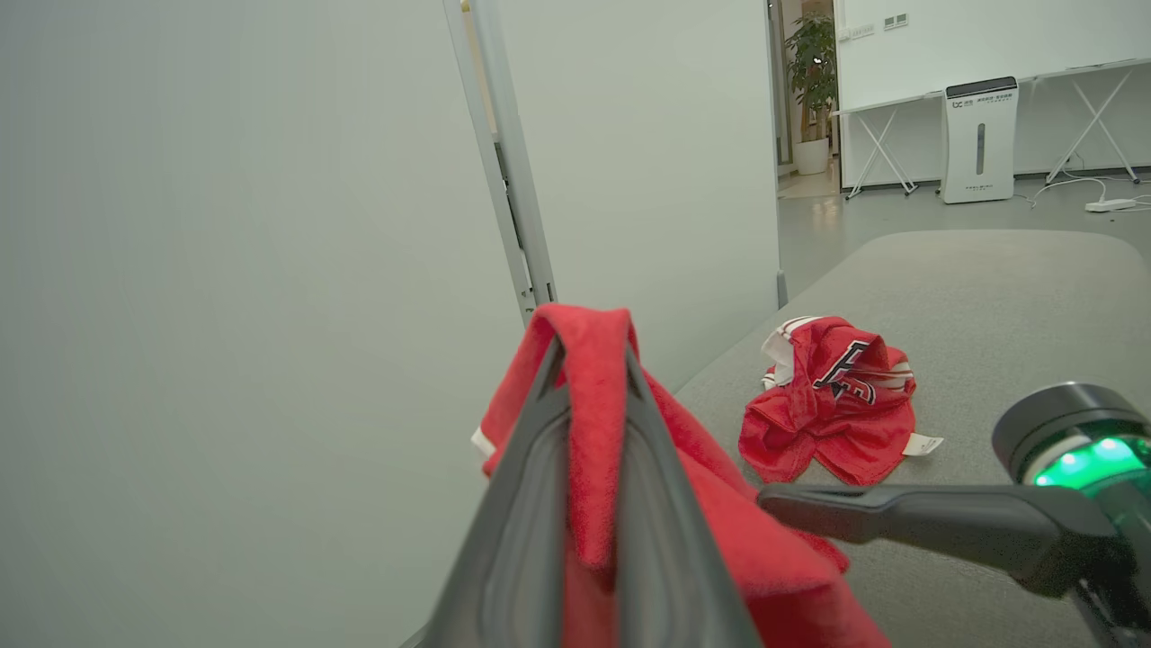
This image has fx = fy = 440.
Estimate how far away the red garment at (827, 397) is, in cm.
43.1
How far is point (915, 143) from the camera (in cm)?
288.5
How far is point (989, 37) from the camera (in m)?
2.297
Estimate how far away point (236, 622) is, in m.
0.466
